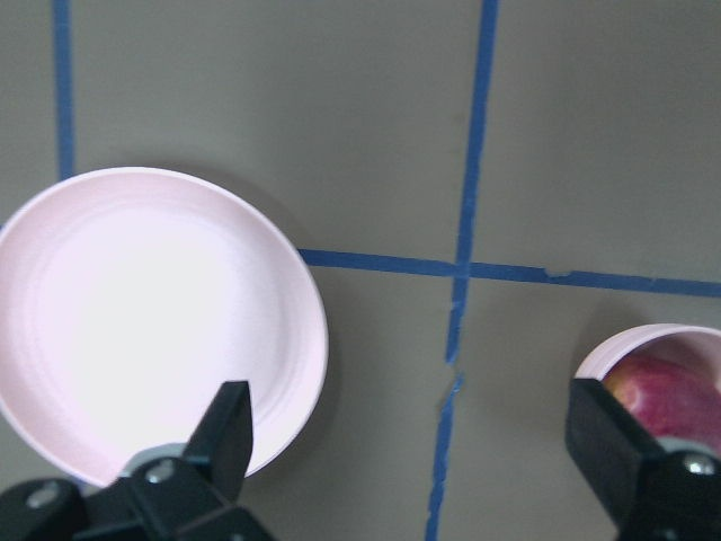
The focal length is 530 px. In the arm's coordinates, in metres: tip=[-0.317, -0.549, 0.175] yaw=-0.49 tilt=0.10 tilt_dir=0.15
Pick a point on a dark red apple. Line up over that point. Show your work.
Dark red apple: pixel (671, 400)
Where the gripper would land: (371, 290)
Error right in the picture ≈ 0.163 m
Error up in the picture ≈ -0.056 m
Picture right, in the arm's axes = (cos(yaw), sin(yaw)) = (cos(-0.49), sin(-0.49)) = (0.882, -0.471)
Picture up, in the arm's axes = (-sin(yaw), cos(yaw)) = (0.471, 0.882)
Move = error right × picture right + error up × picture up = 0.163 × (0.882, -0.471) + (-0.056) × (0.471, 0.882) = (0.117, -0.126) m
New position = tip + move = (-0.317, -0.549) + (0.117, -0.126) = (-0.200, -0.675) m
Distance to move = √(0.117² + (-0.126)²) = 0.172 m
Lined up to begin with (within 0.02 m)? 0.172 ≥ 0.02, so no
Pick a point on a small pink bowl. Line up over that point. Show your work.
Small pink bowl: pixel (692, 346)
Where the gripper would land: (371, 290)
Error right in the picture ≈ 0.198 m
Error up in the picture ≈ -0.037 m
Picture right, in the arm's axes = (cos(yaw), sin(yaw)) = (cos(-0.49), sin(-0.49)) = (0.882, -0.471)
Picture up, in the arm's axes = (-sin(yaw), cos(yaw)) = (0.471, 0.882)
Move = error right × picture right + error up × picture up = 0.198 × (0.882, -0.471) + (-0.037) × (0.471, 0.882) = (0.157, -0.126) m
New position = tip + move = (-0.317, -0.549) + (0.157, -0.126) = (-0.160, -0.675) m
Distance to move = √(0.157² + (-0.126)²) = 0.201 m
Lined up to begin with (within 0.02 m)? 0.201 ≥ 0.02, so no
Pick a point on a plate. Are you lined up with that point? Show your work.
Plate: pixel (151, 290)
Where the gripper would land: (371, 290)
Error right in the picture ≈ -0.134 m
Error up in the picture ≈ 0.005 m
Picture right, in the arm's axes = (cos(yaw), sin(yaw)) = (cos(-0.49), sin(-0.49)) = (0.882, -0.471)
Picture up, in the arm's axes = (-sin(yaw), cos(yaw)) = (0.471, 0.882)
Move = error right × picture right + error up × picture up = -0.134 × (0.882, -0.471) + 0.005 × (0.471, 0.882) = (-0.116, 0.068) m
New position = tip + move = (-0.317, -0.549) + (-0.116, 0.068) = (-0.433, -0.481) m
Distance to move = √((-0.116)² + 0.068²) = 0.134 m
Lined up (within 0.02 m)? 0.134 ≥ 0.02, so no
